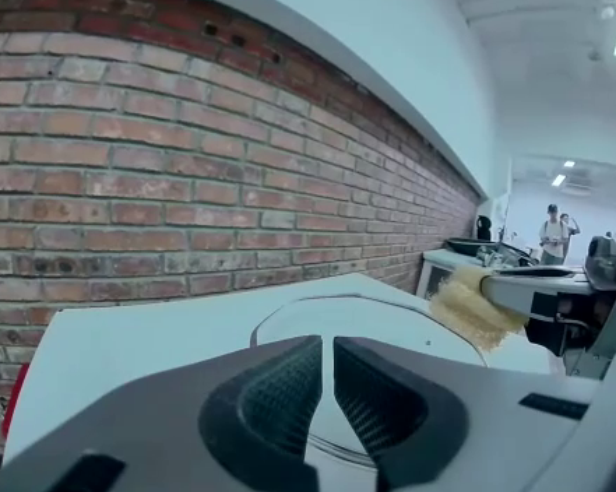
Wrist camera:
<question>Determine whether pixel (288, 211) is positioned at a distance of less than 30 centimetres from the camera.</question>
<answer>No.</answer>
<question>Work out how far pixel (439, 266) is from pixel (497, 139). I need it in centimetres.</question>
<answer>~252 centimetres</answer>
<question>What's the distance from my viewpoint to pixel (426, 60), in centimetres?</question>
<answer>Looks like 68 centimetres.</answer>
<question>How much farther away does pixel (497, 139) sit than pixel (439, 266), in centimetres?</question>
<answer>I'd say 81 centimetres.</answer>
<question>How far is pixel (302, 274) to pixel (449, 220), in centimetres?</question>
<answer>Approximately 156 centimetres.</answer>
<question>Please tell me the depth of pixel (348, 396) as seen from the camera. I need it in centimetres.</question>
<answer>Roughly 9 centimetres.</answer>
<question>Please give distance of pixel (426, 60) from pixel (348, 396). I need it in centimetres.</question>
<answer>They're about 121 centimetres apart.</answer>
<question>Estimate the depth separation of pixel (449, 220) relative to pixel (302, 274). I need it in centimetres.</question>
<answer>Depth difference is 87 centimetres.</answer>
